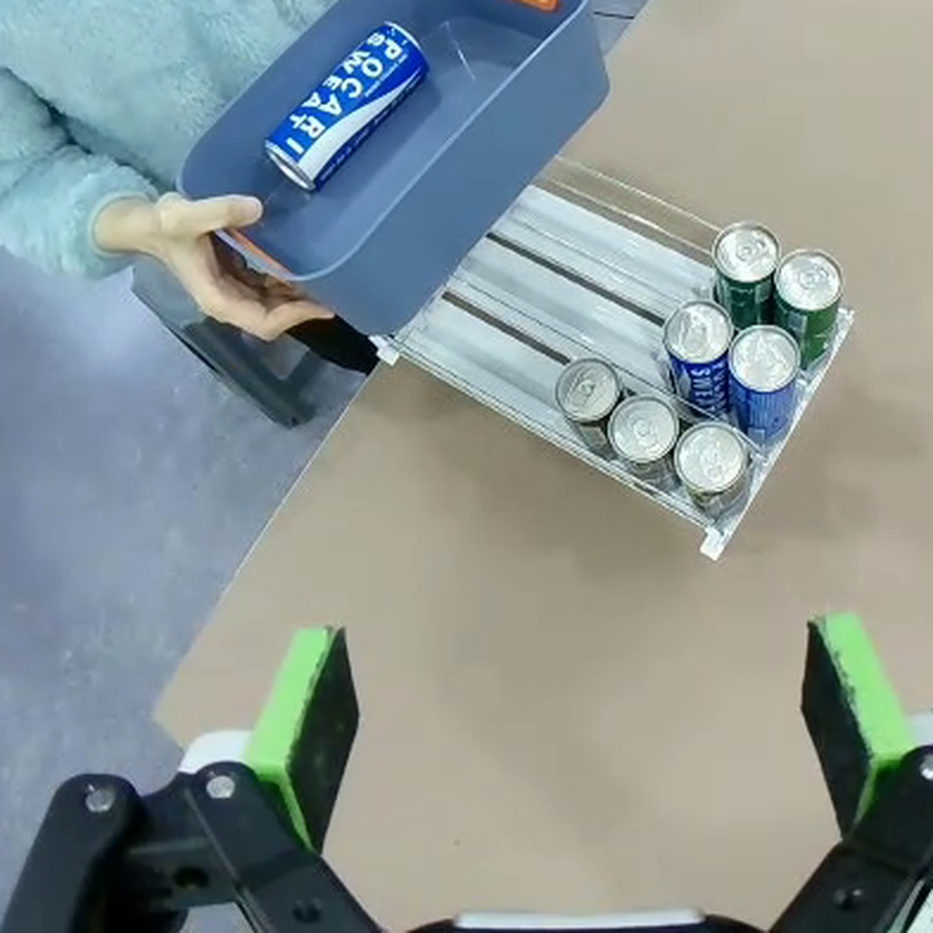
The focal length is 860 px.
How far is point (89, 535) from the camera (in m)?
1.824
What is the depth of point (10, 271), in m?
2.224
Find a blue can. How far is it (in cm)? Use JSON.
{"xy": [383, 67], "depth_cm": 60.3}
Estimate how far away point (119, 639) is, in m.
1.708
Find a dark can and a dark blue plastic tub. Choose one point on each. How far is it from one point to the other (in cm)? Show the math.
Dark can: at (696, 338), depth ≈ 61.7 cm
Dark blue plastic tub: at (499, 17), depth ≈ 64.9 cm
Offset in the image plane ≈ 30.1 cm
Depth offset = 64.9 - 61.7 = 3.2 cm
Total distance = √(offset in the image plane² + depth offset²) = √(30.1² + 3.2²) = 30.3 cm
